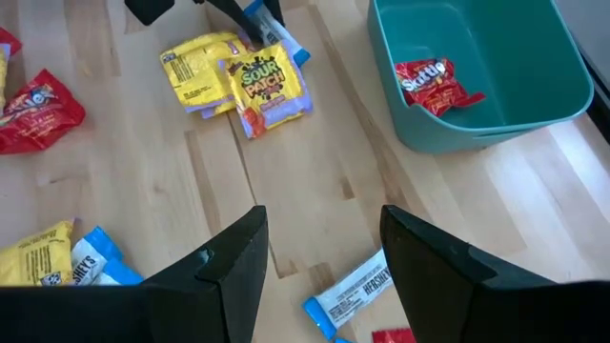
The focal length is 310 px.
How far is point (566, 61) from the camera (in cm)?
25.7
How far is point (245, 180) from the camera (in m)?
0.28
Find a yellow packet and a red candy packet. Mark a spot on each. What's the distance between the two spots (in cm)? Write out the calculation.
Yellow packet: pixel (263, 72), depth ≈ 28.8 cm
Red candy packet: pixel (433, 90), depth ≈ 30.3 cm
Difference across the image ≈ 16.5 cm
Depth difference = 30.3 - 28.8 = 1.5 cm
Distance = √(difference across the image² + depth difference²) = √(16.5² + 1.5²) = 16.6 cm
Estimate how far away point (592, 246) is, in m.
0.28
